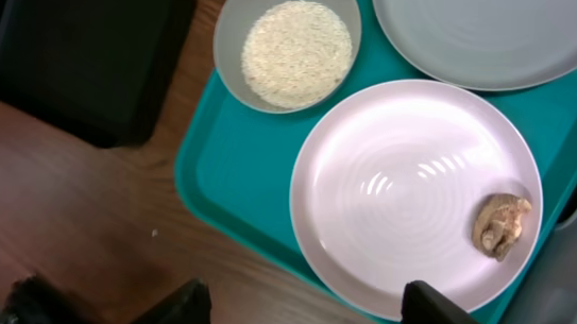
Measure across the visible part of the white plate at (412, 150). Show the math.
Real size ≈ 18.6 cm
Edge pixels: (292, 212), (540, 183)
Size in the image = sqrt((540 - 292)^2 + (212 - 183)^2) = 250 px
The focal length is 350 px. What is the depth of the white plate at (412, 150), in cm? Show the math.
Distance = focal length * real size / size in the image = 350 * 18.6 / 250 = 26.0 cm
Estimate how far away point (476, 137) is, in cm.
26.6
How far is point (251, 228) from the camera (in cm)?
32.0
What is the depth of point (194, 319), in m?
0.08
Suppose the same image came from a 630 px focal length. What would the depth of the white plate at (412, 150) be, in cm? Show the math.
Distance = focal length * real size / size in the image = 630 * 18.6 / 250 = 46.9 cm
